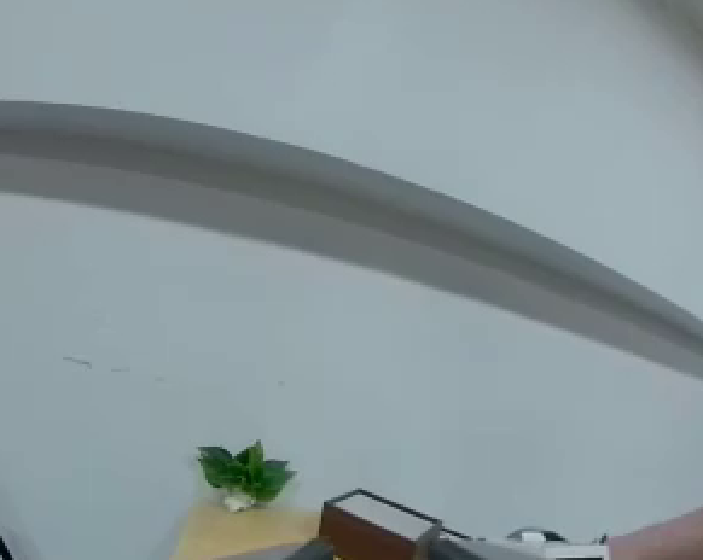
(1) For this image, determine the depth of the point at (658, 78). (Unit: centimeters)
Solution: 114.0 centimeters
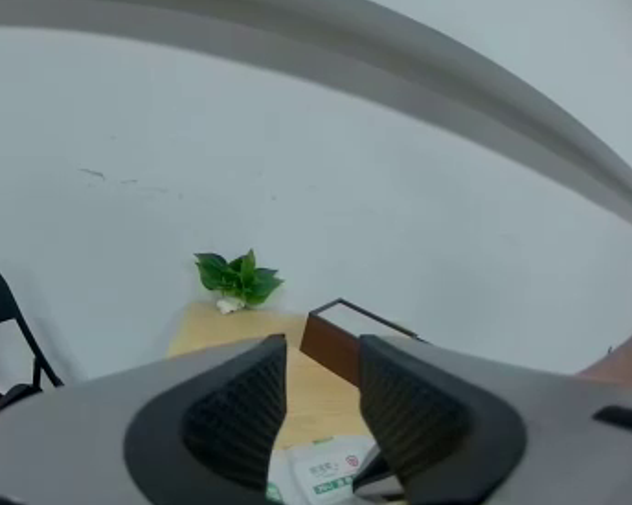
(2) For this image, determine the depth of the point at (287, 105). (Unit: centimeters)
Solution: 60.5 centimeters
